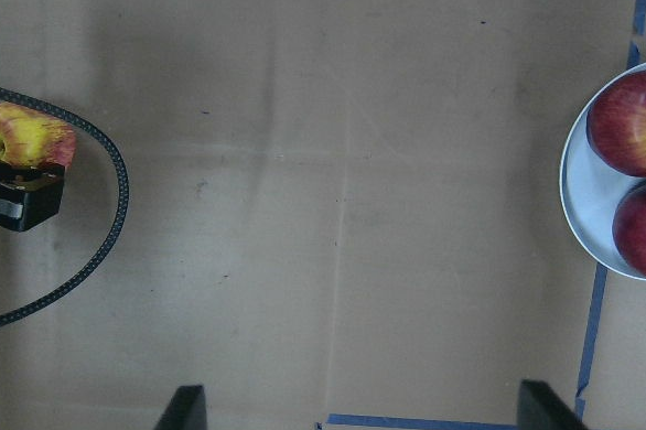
Input: tell me up or down in the wrist image to point at the apple at (628, 128)
Output: up
Input: From the fingertips, how far forward (along the gripper axis) is the apple at (628, 128) in inches? Leave out the unit.
Output: 8.3
Input: If I wanted my jaws lined up with the apple at (628, 128), how far would I slide sideways in inches?
Output: 8.0 right
